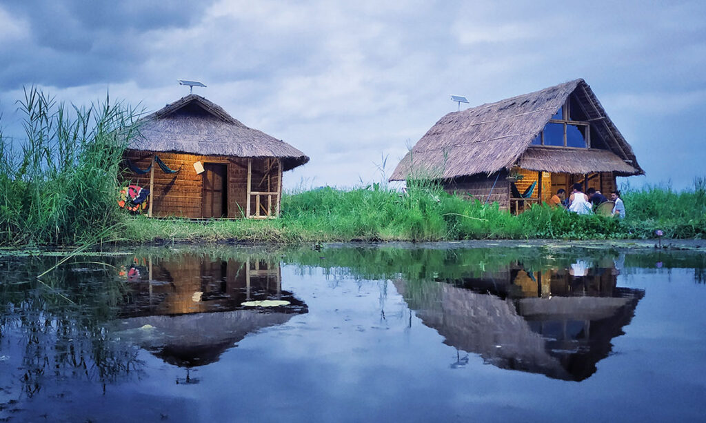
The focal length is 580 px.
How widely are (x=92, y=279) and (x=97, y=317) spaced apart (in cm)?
193

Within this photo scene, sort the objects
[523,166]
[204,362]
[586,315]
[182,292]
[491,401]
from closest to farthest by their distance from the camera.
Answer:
1. [491,401]
2. [204,362]
3. [586,315]
4. [182,292]
5. [523,166]

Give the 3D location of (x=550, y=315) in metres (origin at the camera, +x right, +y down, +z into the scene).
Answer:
(1.33, 0.70, 3.91)

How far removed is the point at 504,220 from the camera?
43.5ft

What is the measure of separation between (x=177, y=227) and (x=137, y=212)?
553 centimetres

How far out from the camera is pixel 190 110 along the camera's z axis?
1842cm

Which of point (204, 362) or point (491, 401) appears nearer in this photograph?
point (491, 401)

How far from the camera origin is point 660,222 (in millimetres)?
14031

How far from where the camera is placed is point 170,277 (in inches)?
222

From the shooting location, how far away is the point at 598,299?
15.1 feet

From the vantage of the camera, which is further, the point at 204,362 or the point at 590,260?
the point at 590,260

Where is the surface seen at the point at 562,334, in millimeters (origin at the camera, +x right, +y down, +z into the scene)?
(1199, 703, 3326)

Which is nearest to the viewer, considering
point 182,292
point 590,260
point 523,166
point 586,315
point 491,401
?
point 491,401

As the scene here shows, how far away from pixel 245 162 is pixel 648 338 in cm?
1678

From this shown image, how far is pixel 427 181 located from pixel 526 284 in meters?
8.09

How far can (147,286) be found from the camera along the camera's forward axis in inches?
199

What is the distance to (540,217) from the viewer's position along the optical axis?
13531 millimetres

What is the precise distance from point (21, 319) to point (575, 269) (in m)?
5.60

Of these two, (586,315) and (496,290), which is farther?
(496,290)

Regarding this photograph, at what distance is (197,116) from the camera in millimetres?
18328

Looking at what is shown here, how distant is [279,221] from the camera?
476 inches

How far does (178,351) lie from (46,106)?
7.48 m

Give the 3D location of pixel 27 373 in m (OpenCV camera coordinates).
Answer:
(-1.41, 0.70, 2.52)
